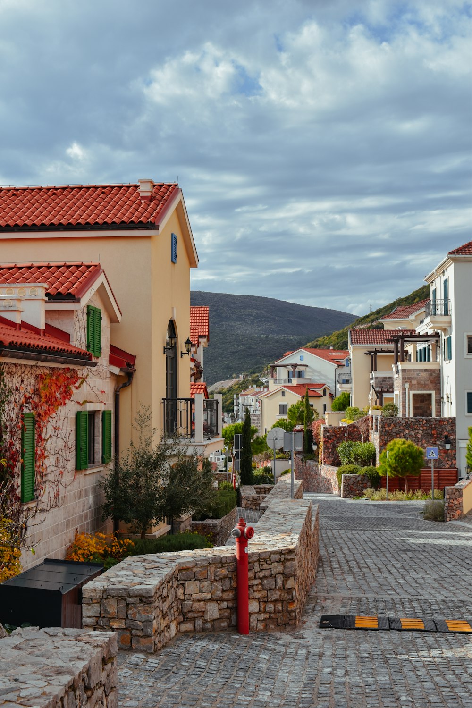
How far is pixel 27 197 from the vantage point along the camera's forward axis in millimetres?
19141

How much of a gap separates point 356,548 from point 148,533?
5494 millimetres

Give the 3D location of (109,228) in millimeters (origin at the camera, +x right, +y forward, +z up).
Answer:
(-3017, 17000, 3006)

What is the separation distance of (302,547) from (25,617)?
4.19 m

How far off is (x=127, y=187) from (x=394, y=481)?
94.7 ft

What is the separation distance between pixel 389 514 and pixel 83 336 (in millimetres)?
19739

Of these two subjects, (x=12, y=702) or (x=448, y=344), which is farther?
(x=448, y=344)

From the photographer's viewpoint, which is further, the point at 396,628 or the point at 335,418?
the point at 335,418

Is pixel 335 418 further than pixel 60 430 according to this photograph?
Yes

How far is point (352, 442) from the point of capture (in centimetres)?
4903

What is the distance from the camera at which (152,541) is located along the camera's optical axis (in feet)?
46.4

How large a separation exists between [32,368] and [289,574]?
5013mm

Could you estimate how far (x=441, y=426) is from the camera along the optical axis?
4266cm

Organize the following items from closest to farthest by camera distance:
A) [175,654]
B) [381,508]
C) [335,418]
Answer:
[175,654], [381,508], [335,418]

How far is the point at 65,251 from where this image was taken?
17.3 m

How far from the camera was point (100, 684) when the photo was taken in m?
4.67

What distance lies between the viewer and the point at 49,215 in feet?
58.0

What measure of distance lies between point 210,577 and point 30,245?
11.4 meters

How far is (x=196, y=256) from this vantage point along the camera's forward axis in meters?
22.5

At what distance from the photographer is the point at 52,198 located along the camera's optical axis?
18.9 m

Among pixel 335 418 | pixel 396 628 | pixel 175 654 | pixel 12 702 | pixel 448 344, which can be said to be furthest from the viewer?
pixel 335 418

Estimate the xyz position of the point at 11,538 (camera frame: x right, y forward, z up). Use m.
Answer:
(-3.13, 9.91, -2.57)

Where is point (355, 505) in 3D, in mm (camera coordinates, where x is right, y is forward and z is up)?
(5839, 34719, -7406)
